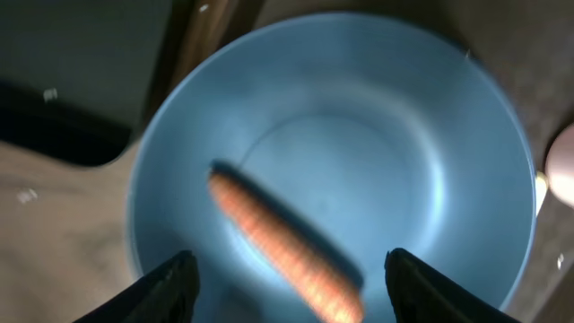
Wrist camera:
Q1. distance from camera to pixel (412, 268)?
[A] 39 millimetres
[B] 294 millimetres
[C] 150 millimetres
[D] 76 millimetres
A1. D

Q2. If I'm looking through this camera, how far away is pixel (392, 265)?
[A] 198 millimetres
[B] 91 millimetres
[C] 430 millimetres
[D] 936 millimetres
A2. B

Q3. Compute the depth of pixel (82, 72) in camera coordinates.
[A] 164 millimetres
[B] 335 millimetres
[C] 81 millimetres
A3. A

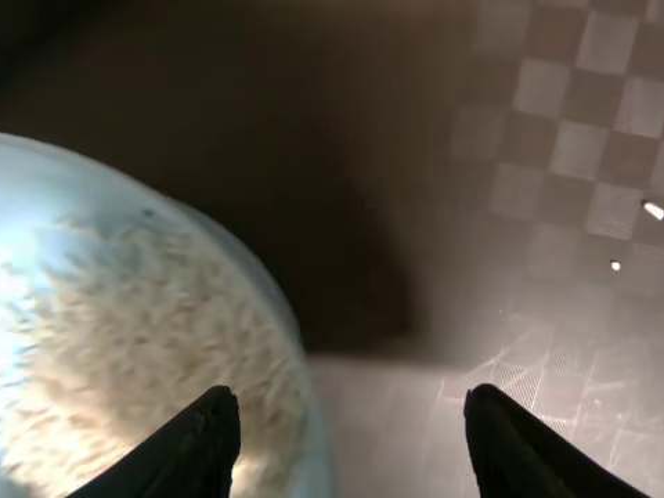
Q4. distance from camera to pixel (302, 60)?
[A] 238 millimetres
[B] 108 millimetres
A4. B

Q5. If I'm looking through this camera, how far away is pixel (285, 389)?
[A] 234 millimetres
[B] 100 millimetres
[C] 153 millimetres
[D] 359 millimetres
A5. B

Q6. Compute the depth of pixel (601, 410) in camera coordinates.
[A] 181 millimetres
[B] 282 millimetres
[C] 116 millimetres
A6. C

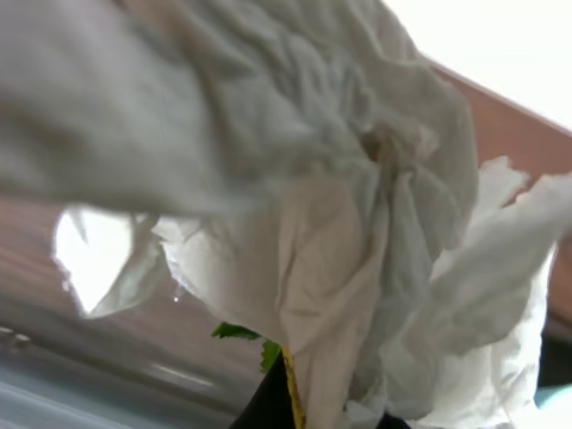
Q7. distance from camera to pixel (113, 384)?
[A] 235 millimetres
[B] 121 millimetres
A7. A

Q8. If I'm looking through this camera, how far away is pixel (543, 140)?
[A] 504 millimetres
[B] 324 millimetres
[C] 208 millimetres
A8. B

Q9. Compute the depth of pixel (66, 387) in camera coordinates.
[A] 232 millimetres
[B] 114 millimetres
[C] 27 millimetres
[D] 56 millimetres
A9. A

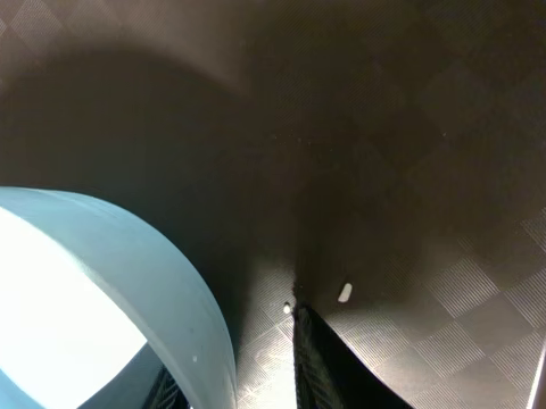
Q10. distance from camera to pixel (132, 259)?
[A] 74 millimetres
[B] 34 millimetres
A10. A

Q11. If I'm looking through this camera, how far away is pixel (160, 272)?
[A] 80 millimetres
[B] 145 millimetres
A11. A

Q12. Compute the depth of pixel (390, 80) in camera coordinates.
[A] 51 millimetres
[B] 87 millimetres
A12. B

